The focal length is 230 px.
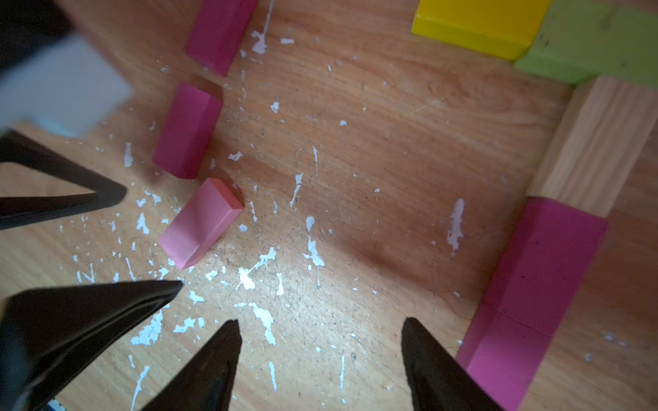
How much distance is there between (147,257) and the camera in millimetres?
197

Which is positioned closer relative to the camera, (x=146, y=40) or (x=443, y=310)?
(x=443, y=310)

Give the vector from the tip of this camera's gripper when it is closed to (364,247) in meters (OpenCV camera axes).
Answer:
(0.027, -0.022, 0.057)

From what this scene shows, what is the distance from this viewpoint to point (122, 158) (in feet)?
0.67

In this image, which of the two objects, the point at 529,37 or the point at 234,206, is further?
the point at 234,206

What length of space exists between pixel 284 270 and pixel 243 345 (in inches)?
2.54

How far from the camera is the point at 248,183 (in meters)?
0.17

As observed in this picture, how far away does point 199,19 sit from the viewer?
0.535ft

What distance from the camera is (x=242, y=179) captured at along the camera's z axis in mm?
175

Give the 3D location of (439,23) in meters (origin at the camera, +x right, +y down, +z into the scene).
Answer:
(0.065, -0.093, 0.129)

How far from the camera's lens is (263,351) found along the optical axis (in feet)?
0.56

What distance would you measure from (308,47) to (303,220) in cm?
11.3

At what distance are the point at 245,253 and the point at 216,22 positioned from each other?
0.505 ft

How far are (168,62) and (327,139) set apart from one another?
5.90 inches

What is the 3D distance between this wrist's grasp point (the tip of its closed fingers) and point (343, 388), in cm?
9.2

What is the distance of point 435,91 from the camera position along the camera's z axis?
14.2 centimetres

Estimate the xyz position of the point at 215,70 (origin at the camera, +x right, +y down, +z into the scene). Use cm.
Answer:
(-7.8, -8.9, 16.8)

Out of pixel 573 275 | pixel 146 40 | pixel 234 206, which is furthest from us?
pixel 146 40

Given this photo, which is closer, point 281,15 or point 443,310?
point 443,310

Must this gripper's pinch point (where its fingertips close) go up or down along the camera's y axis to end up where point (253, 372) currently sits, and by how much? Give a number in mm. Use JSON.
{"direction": "down", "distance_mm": 68}

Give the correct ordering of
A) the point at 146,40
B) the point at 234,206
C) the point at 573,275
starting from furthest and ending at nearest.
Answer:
the point at 146,40
the point at 234,206
the point at 573,275

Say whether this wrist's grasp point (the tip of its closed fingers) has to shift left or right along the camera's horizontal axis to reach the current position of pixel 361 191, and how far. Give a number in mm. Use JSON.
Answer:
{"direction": "right", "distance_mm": 25}

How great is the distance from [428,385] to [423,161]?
4.23 inches

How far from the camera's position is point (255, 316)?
17.2 cm

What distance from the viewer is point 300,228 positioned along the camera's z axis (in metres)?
0.16

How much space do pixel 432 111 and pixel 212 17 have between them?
16.1cm

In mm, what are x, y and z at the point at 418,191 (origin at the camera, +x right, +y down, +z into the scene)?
(60, -6, 144)
